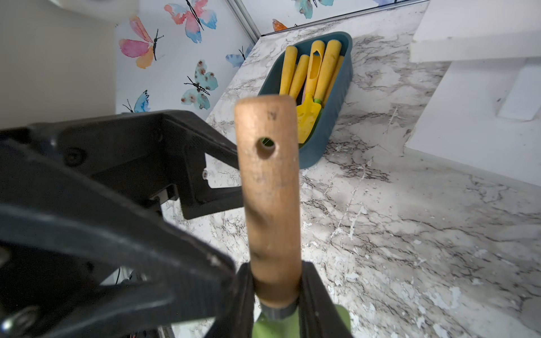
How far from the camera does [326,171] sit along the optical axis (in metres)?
0.31

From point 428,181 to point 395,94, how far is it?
143 millimetres

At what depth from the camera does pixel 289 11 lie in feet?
1.83

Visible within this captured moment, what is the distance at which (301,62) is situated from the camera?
0.38 metres

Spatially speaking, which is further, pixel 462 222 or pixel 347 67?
pixel 347 67

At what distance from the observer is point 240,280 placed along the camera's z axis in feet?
0.27

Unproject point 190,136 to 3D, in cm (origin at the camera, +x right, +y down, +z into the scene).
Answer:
(-4.6, -1.7, 10.7)

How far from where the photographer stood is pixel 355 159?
28.9 centimetres

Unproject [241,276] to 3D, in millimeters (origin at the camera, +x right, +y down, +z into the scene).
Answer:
(-13, 45, 83)

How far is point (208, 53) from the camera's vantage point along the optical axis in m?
0.63

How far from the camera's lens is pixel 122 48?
488 millimetres

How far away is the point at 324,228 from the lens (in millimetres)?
271

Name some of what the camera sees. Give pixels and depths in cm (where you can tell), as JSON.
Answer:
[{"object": "shovel", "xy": [269, 190]}, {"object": "storage box", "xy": [337, 96], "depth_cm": 30.0}]

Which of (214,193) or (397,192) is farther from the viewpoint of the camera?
(397,192)

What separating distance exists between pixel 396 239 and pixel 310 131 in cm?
17.8

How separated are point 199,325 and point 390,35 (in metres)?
0.59

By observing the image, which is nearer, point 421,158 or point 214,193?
point 214,193

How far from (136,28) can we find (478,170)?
72.9 centimetres
